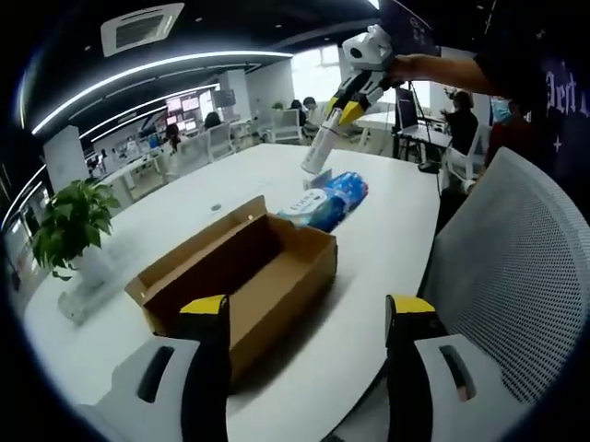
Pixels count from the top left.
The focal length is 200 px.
point (460,261) camera distance	240 mm
distance from camera to point (208,151)	1984 mm
point (303,87) minus point (236,169) depth	4001 mm
point (225,207) z-depth	588 mm
estimated depth of point (341,204)	466 mm
point (438,102) depth estimate	3284 mm
